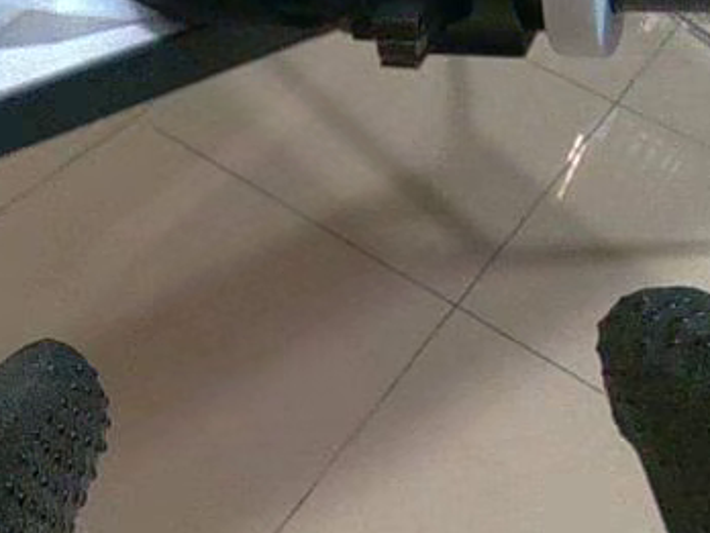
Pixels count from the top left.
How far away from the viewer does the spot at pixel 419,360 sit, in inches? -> It's about 38 inches away.
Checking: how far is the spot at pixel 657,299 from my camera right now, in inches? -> Maybe 4 inches.
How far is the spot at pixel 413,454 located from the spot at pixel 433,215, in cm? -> Just about 35 centimetres.
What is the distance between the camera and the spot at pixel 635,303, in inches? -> Approximately 4 inches.
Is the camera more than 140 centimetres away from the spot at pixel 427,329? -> Nope.
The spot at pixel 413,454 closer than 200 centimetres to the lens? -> Yep.
